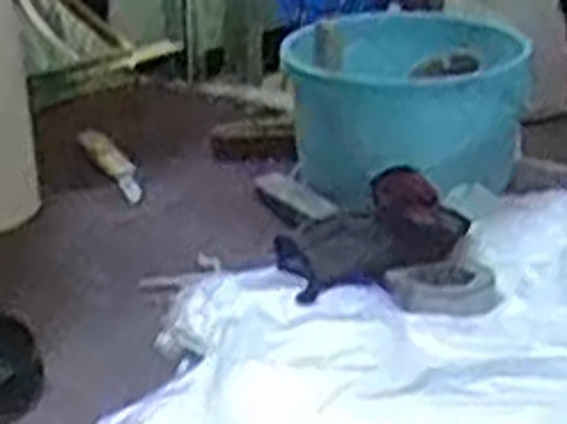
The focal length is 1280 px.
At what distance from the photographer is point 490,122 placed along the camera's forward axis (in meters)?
1.08

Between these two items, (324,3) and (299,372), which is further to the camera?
(324,3)

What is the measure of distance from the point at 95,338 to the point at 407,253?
23.8 centimetres

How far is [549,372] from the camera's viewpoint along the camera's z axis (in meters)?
0.79

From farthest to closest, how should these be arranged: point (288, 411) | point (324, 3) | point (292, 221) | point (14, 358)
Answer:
point (324, 3), point (292, 221), point (14, 358), point (288, 411)

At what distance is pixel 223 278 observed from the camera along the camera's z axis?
96.8cm

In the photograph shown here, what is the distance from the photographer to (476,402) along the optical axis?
767mm

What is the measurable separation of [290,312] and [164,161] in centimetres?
38.9

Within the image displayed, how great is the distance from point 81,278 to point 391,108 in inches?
11.72

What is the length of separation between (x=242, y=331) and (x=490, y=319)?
0.17 m

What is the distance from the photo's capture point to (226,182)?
1206mm

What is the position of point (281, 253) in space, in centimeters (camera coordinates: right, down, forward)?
(-0.2, 3.2, 100.2)

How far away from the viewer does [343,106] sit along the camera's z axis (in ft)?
3.67

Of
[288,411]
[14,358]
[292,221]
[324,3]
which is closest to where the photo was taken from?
[288,411]

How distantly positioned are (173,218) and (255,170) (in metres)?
0.12

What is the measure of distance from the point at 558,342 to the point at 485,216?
0.807 ft

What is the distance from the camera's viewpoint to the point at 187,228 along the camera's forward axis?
110.6 centimetres

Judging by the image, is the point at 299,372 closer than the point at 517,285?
Yes

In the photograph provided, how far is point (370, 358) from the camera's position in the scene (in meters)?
0.81

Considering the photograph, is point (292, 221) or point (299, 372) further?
point (292, 221)

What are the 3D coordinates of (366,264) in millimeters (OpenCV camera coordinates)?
(62, 40, 958)

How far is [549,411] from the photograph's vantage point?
2.466ft

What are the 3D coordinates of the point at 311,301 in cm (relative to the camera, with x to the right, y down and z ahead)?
(1.9, 6.3, 89.7)
